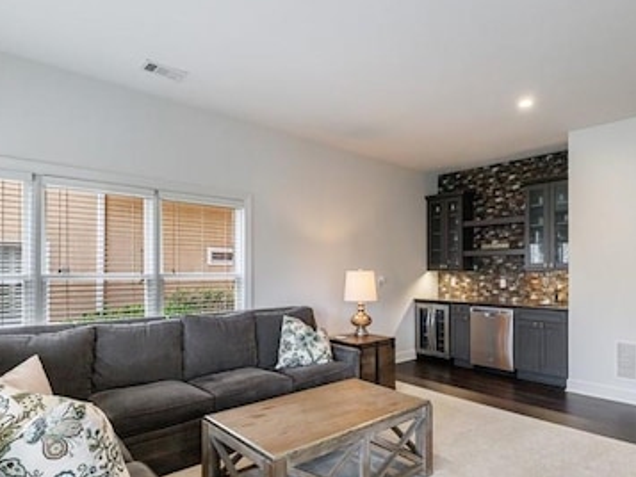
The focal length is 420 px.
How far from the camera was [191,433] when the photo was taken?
9.14 ft

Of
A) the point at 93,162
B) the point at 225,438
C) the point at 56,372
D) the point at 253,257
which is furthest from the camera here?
the point at 253,257

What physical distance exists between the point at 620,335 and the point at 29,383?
479 centimetres

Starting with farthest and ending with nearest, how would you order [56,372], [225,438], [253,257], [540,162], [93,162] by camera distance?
[540,162] > [253,257] > [93,162] > [56,372] > [225,438]

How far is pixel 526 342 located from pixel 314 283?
259cm

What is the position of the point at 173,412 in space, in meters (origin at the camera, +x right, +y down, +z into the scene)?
(-0.90, 1.12, 2.74)

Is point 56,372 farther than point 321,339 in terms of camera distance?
No

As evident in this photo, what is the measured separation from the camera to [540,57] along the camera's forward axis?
9.32 feet

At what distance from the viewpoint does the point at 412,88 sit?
3.43 metres

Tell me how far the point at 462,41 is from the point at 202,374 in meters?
3.06

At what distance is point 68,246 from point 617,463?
4248mm

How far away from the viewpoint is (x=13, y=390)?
64.3 inches

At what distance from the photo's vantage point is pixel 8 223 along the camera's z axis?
3.23 m

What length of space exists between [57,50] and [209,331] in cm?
226

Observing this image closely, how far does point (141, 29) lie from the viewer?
2.80m

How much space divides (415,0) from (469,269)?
4.32 m

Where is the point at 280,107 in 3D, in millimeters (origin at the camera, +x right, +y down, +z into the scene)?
(-304, -1178, 3986)

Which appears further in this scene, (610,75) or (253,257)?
(253,257)

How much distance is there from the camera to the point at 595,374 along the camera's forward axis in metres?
4.04

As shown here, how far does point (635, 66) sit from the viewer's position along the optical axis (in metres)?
2.88

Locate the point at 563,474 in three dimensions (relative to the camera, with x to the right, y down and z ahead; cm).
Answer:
(157, 150, 245)

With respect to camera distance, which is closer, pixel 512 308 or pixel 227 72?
pixel 227 72

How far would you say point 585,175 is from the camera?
4.23m
